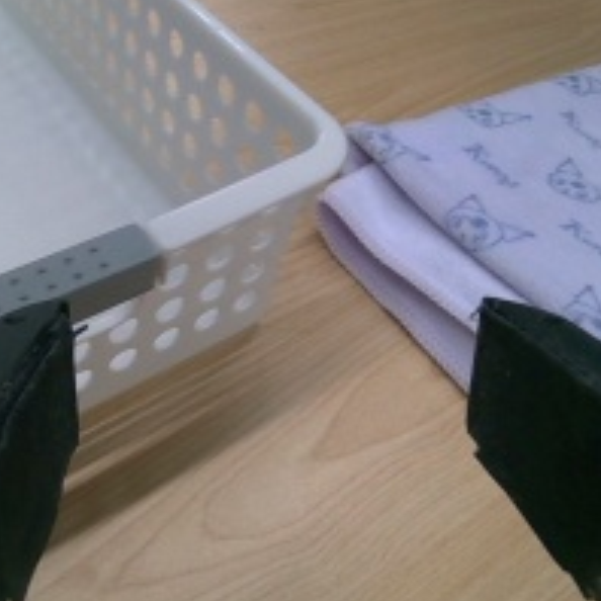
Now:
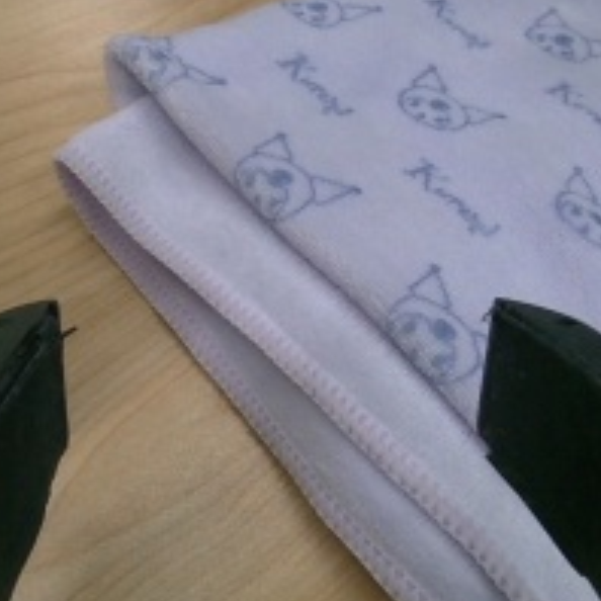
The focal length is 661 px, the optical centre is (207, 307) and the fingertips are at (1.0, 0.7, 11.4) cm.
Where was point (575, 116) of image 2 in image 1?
out of view
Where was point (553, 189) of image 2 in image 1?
out of view
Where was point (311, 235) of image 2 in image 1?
[504, 260]
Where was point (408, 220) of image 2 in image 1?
[567, 256]
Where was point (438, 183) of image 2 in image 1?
[584, 235]
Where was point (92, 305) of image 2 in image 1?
[337, 301]
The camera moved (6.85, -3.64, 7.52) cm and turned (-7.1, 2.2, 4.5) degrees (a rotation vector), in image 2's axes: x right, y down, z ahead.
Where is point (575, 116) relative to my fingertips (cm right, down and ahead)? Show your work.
Same point in image 1: out of view, so can't triangulate
Depth ≈ 19.0 cm
Right of the camera = (x - centre x) · depth / focal length = (575 - 207) · 19.0 / 661 = 10.6 cm
Down from the camera = (y - centre y) · depth / focal length = (116 - 307) · 19.0 / 661 = -5.5 cm
Offset = (right, down, depth) - fingertips = (10.6, -5.5, 19.0) - (1.0, 0.7, 11.4) = (9.6, -6.2, 7.6) cm
Between the fingers? no
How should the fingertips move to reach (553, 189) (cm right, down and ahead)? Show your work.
Same point in image 1: out of view, so can't triangulate
Depth ≈ 17.4 cm
Right of the camera = (x - centre x) · depth / focal length = (553 - 207) · 17.4 / 661 = 9.1 cm
Down from the camera = (y - centre y) · depth / focal length = (189 - 307) · 17.4 / 661 = -3.1 cm
Offset = (right, down, depth) - fingertips = (9.1, -3.1, 17.4) - (1.0, 0.7, 11.4) = (8.1, -3.8, 6.0) cm
Between the fingers? no
